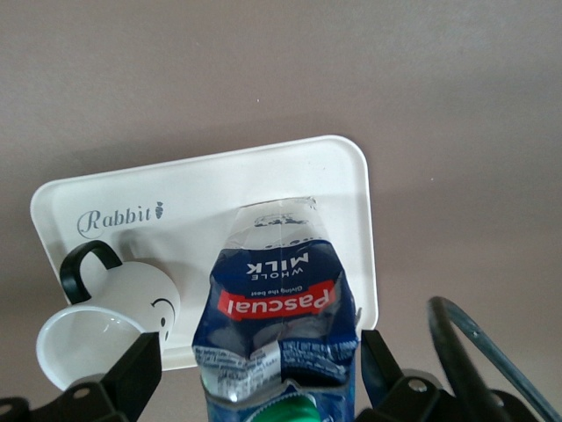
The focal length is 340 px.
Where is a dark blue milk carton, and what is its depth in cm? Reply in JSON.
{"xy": [276, 338], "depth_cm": 12.9}
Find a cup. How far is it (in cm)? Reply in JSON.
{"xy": [82, 340], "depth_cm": 30.9}
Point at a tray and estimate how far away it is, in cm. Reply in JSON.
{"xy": [164, 214], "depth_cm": 31.7}
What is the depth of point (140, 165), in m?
0.304
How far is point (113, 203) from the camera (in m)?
0.312
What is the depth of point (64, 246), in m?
0.324
